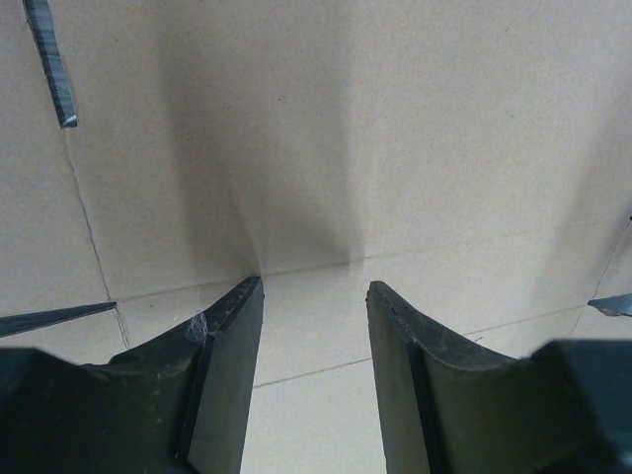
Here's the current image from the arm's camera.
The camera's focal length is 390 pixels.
Is distance camera to the spot at (251, 312) smaller than 10 inches?
=> yes
Estimate depth: the spot at (55, 21). (Unit: inches)
=> 3.7 inches
Please compute the straight-line distance between the spot at (251, 312) and the spot at (55, 21). (Unit: inches)
=> 3.7 inches
Can you tell me whether the spot at (189, 87) or the spot at (304, 223) is closer to the camera?
=> the spot at (189, 87)
dist the spot at (330, 371) to the spot at (189, 87) in inches?
=> 5.6 inches
Say which is more distant from the camera: the spot at (330, 371) or the spot at (356, 160).
=> the spot at (330, 371)
Along the viewing direction, how far away is the spot at (303, 450) in inches?
=> 8.5 inches
